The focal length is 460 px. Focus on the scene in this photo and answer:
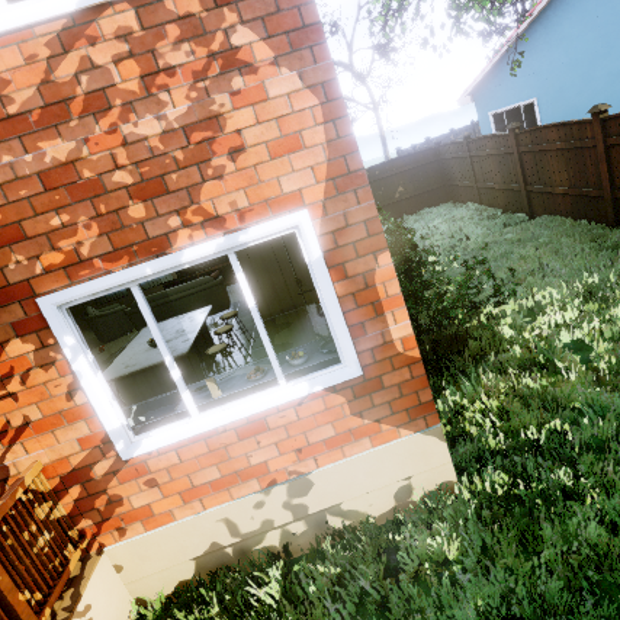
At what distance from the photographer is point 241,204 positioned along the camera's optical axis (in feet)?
11.1

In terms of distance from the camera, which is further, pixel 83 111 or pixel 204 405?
pixel 204 405

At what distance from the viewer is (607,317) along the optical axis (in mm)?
5725

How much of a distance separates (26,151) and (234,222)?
139 cm

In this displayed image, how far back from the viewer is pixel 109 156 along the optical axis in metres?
3.25

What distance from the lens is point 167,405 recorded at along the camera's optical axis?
14.5 feet

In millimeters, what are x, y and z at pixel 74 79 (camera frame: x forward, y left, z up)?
(3109, 1497, 1498)

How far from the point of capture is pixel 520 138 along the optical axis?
11.1 m

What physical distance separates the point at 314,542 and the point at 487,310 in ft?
15.3

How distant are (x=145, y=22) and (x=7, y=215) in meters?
1.58

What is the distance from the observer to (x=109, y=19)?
302 centimetres

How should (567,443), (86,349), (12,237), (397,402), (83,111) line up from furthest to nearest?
(567,443) → (397,402) → (86,349) → (12,237) → (83,111)

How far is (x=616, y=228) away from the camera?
8.58m

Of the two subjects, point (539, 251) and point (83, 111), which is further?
point (539, 251)

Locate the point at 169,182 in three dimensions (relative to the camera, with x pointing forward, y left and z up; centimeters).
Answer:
(332, 96, 90)

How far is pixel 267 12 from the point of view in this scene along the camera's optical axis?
3.03 m

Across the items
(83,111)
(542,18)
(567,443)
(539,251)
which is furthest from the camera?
(542,18)

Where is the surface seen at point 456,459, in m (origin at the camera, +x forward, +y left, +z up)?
(4.44, -1.44, -1.44)

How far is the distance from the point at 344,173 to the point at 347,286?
0.85 m

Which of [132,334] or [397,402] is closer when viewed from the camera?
[397,402]

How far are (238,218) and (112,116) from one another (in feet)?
3.38

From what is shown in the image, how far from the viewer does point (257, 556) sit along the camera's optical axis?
4259 mm

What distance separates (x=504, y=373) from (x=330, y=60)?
14.1ft
